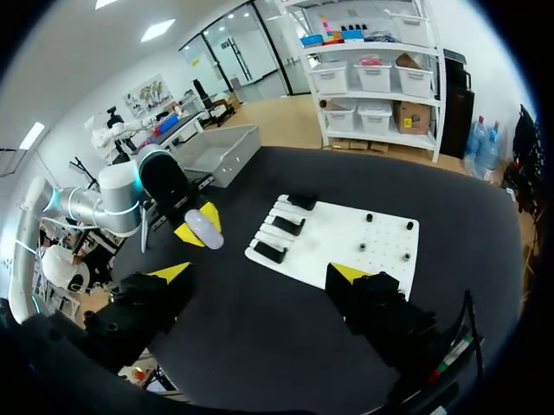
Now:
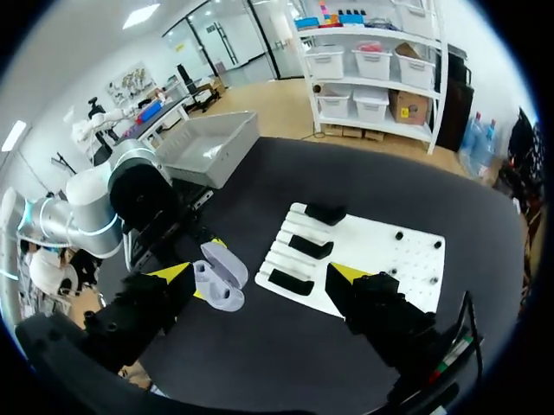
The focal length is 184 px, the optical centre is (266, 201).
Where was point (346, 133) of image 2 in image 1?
[353, 146]
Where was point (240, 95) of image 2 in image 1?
[254, 111]
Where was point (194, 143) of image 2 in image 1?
[207, 152]
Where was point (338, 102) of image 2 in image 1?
[343, 116]
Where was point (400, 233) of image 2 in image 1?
[369, 216]
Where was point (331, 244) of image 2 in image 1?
[304, 222]
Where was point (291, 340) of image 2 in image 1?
[268, 304]
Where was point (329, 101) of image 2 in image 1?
[335, 115]
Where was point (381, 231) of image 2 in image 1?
[353, 214]
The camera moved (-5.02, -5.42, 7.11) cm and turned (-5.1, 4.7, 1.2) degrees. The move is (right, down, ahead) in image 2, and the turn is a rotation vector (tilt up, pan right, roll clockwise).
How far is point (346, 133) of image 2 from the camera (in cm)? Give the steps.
In image 1: (353, 146)
Lens distortion: too large to triangulate
Estimated depth ≈ 149.5 cm
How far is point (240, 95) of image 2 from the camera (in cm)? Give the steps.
In image 1: (254, 111)
Lens distortion: too large to triangulate
Estimated depth ≈ 302.9 cm
